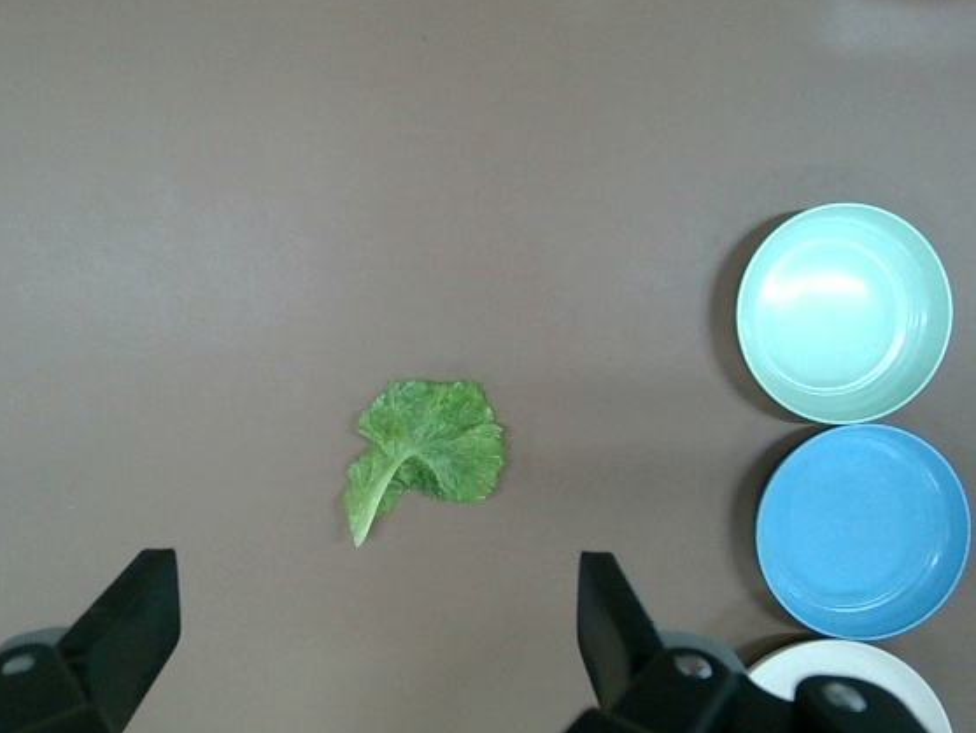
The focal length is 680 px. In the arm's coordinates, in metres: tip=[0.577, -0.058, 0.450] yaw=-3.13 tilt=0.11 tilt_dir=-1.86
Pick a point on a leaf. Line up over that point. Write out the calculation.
Leaf: pixel (437, 435)
Where the gripper would land: (395, 410)
Offset right in the picture ≈ 0.038 m
Offset up in the picture ≈ -0.023 m
Picture right, in the arm's axes = (cos(yaw), sin(yaw)) = (cos(-3.13), sin(-3.13)) = (-1.000, -0.012)
Picture up, in the arm's axes = (-sin(yaw), cos(yaw)) = (0.012, -1.000)
Move = offset right × picture right + offset up × picture up = 0.038 × (-1.000, -0.012) + (-0.023) × (0.012, -1.000) = (-0.038, 0.023) m
New position = tip + move = (0.577, -0.058) + (-0.038, 0.023) = (0.539, -0.035) m
Length of the move = √((-0.038)² + 0.023²) = 0.044 m
Lined up already (within 0.02 m)? 0.044 ≥ 0.02, so no
